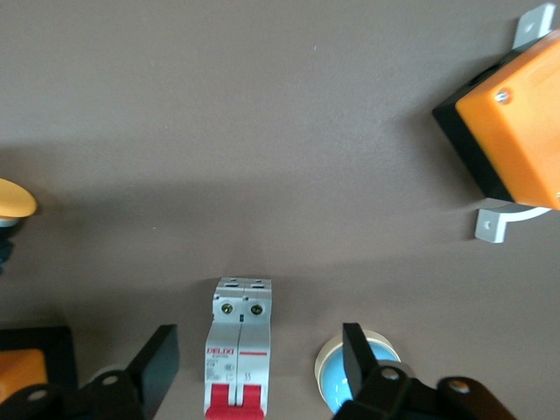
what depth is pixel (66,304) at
Roughly 9.5 inches
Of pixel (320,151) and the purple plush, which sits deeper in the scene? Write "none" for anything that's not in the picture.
none
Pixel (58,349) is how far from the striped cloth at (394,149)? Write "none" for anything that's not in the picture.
none
